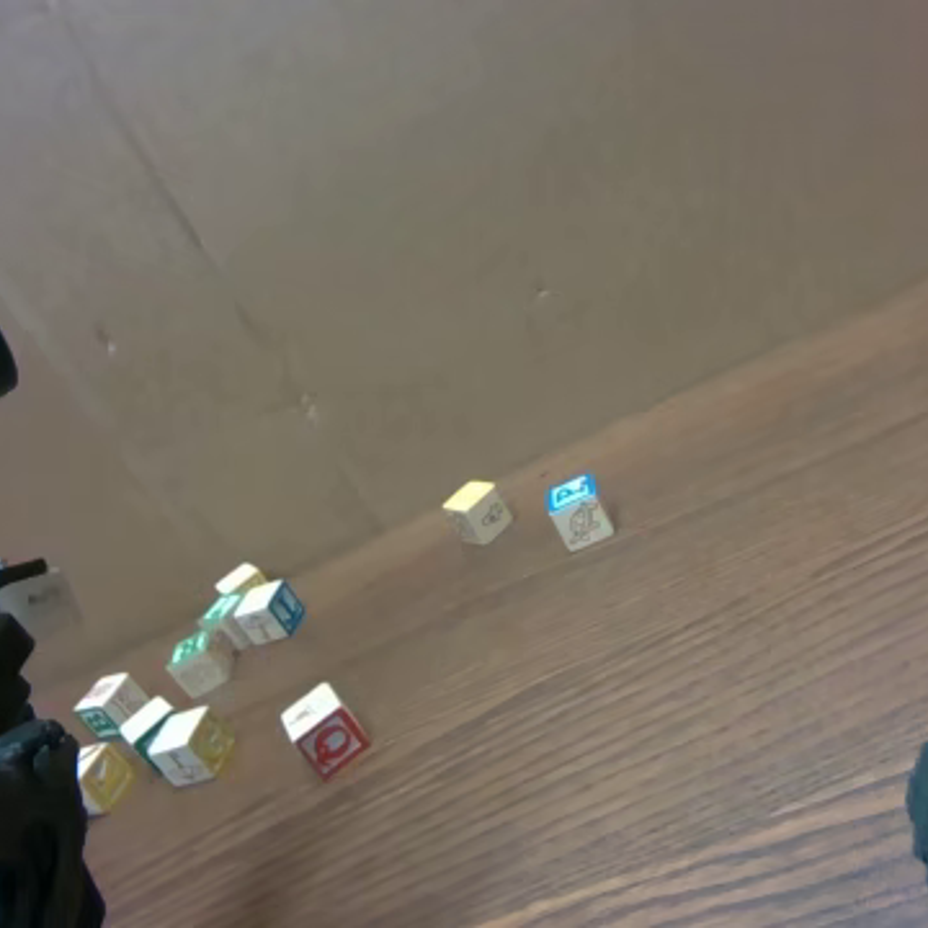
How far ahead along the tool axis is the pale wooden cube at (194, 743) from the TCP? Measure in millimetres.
~287 millimeters
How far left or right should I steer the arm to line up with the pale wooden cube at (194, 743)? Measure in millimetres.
left 183 millimeters
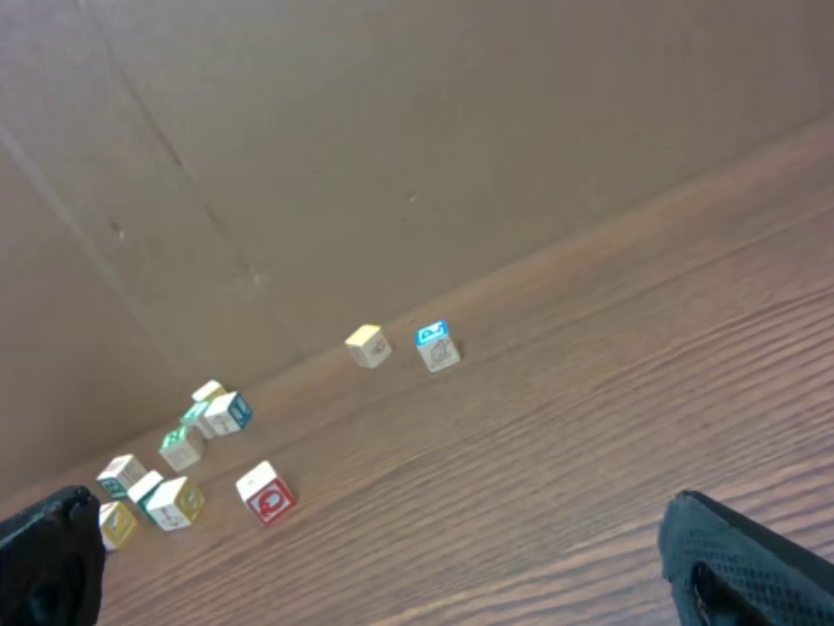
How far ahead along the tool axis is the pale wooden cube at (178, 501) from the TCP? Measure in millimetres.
~287 millimeters
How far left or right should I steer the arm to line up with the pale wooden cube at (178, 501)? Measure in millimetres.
left 183 millimeters
